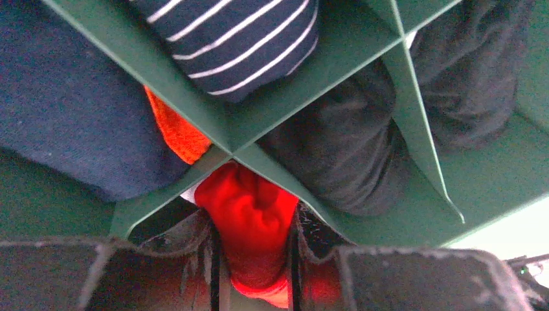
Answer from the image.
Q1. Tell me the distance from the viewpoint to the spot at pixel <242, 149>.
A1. 3.5 inches or so.

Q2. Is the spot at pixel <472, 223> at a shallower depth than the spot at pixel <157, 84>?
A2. No.

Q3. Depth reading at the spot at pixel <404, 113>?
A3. Approximately 4.3 inches.

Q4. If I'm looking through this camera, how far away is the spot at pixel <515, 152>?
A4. 5.6 inches.

